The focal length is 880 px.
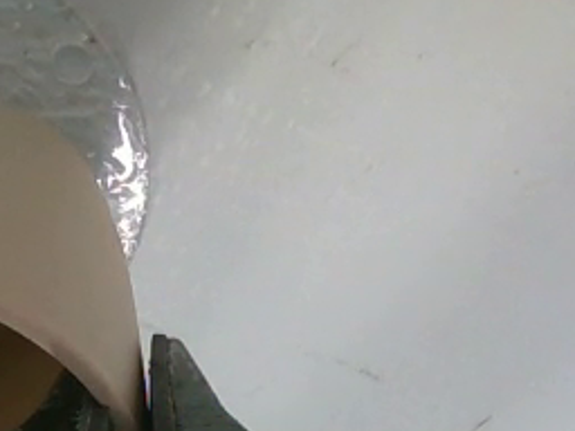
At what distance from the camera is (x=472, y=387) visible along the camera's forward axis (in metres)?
0.267

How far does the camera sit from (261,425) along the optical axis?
26.1 cm

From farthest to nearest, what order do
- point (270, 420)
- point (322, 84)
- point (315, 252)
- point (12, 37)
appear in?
point (270, 420), point (315, 252), point (322, 84), point (12, 37)

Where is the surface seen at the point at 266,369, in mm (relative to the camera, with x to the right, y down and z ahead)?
(-7, 44, 252)

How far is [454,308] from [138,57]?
0.371 feet

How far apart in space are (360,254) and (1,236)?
0.139 meters

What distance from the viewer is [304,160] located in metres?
0.225

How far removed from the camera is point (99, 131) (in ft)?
0.690

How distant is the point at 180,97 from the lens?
21.2 centimetres

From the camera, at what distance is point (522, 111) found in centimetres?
23.0

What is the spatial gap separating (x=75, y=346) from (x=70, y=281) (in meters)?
0.016

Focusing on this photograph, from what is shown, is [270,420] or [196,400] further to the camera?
[270,420]

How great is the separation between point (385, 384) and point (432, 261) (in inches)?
1.63

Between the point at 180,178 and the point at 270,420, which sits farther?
the point at 270,420

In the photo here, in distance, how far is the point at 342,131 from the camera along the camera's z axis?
22.4 centimetres

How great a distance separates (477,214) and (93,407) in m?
0.156

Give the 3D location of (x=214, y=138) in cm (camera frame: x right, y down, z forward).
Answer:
(-1.8, -1.9, 21.8)

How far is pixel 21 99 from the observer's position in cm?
20.3

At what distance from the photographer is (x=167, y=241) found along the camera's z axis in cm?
22.8

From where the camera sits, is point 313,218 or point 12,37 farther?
point 313,218

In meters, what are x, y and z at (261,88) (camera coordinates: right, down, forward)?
(-0.007, -0.030, 0.215)

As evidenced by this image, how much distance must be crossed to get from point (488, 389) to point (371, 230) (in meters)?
0.067

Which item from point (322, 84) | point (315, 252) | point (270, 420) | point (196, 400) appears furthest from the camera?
point (270, 420)
